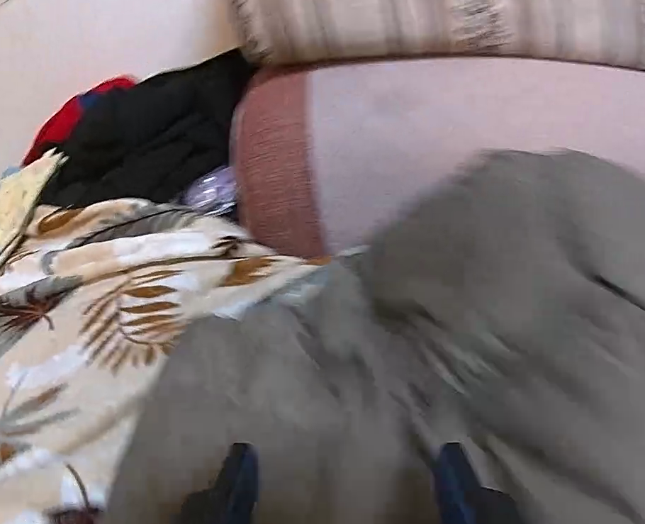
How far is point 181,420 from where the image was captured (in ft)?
0.59

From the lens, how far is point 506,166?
0.17 metres

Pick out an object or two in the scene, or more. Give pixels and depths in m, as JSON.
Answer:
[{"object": "grey-green padded jacket", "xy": [599, 307], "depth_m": 0.127}, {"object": "pink bolster", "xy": [493, 123], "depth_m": 0.417}]

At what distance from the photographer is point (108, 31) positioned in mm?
644

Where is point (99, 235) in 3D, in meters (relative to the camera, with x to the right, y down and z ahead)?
(-0.275, -0.043, 0.492)

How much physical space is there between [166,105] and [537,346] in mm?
597

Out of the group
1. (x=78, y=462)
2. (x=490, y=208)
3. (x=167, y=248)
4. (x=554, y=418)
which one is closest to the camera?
(x=554, y=418)

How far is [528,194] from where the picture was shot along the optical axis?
15.7cm

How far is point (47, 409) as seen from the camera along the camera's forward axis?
30.5 cm

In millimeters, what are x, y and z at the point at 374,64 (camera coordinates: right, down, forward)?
(55, -226, 457)

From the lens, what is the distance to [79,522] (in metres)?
0.21

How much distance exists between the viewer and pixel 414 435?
0.14 m

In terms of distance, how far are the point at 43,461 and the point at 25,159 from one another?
0.67m

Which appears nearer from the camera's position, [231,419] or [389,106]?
[231,419]

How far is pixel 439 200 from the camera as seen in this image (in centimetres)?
18.2

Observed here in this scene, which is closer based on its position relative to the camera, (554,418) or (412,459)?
(554,418)

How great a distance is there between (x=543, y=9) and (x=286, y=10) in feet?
0.95

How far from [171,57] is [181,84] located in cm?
12.6
